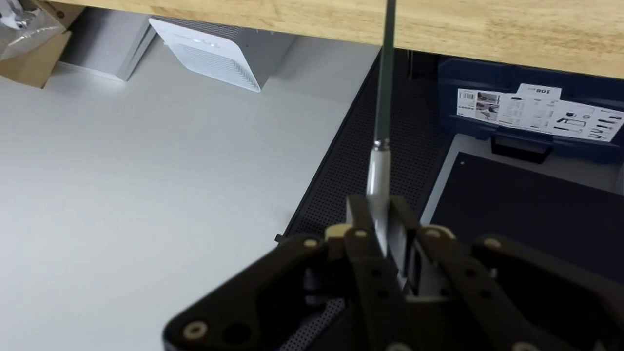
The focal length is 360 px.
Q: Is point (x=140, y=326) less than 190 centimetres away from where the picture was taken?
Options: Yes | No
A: Yes
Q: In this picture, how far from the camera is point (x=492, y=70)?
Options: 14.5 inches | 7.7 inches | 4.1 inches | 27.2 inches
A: 27.2 inches
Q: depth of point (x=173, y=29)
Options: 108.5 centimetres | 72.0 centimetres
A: 108.5 centimetres
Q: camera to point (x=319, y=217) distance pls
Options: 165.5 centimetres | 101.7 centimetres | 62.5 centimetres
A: 101.7 centimetres
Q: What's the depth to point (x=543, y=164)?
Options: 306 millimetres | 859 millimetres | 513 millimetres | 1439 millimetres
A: 859 millimetres
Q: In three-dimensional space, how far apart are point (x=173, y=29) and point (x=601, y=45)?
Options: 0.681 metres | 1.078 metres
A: 1.078 metres
